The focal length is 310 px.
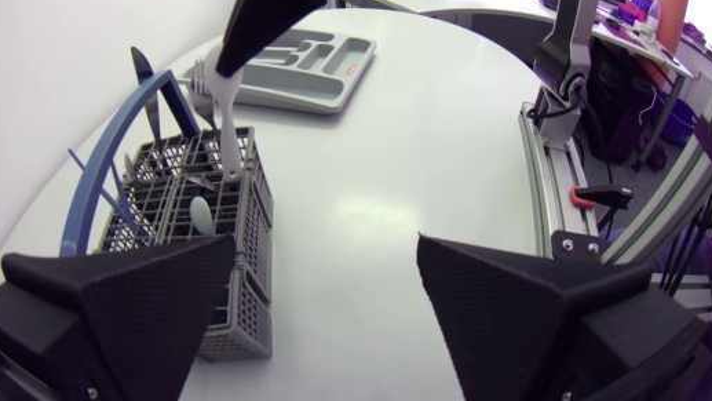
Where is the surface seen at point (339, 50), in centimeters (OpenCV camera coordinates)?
(-3.2, -31.7, 60.7)

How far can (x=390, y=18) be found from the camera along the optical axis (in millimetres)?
830

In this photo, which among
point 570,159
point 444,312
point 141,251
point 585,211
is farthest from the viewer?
point 570,159

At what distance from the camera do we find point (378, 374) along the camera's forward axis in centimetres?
26.9

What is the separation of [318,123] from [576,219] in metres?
0.415

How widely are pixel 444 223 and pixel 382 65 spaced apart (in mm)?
407

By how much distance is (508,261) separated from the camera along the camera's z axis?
0.066 meters

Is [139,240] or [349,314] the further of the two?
[349,314]

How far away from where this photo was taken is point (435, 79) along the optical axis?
0.589m

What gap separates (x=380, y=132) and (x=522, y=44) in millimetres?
1941

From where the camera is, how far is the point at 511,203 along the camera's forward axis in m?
0.393

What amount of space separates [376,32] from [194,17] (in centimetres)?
57.4

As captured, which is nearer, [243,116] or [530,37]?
[243,116]

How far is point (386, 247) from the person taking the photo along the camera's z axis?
1.178ft

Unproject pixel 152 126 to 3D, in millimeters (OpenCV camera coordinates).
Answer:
(-210, -72, 266)

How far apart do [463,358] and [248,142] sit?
0.280m

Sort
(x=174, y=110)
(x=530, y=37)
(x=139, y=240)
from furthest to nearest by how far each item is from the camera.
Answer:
(x=530, y=37) > (x=174, y=110) > (x=139, y=240)

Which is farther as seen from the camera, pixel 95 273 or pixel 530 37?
pixel 530 37

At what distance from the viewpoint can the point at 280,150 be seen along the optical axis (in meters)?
0.463

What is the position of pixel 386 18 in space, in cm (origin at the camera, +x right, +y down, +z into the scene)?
(10.2, -54.3, 82.5)

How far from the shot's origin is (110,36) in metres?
0.496

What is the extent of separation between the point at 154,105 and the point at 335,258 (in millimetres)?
256

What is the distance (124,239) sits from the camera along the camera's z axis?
0.728 feet
